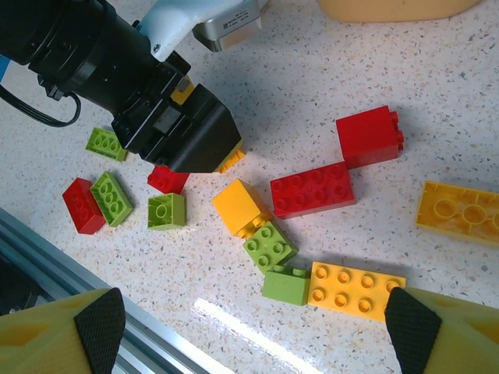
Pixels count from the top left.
Q1. If the photo were read like a map with north at the top, which of the red brick located at (309,189) or the long yellow brick located at (355,288) would be further north? Return JSON.
A1. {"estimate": "the red brick"}

Q2. To put the long yellow brick located at (355,288) dead centre, is aiming the camera a bit more to the right the correct fix? Return JSON.
A2. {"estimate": "yes"}

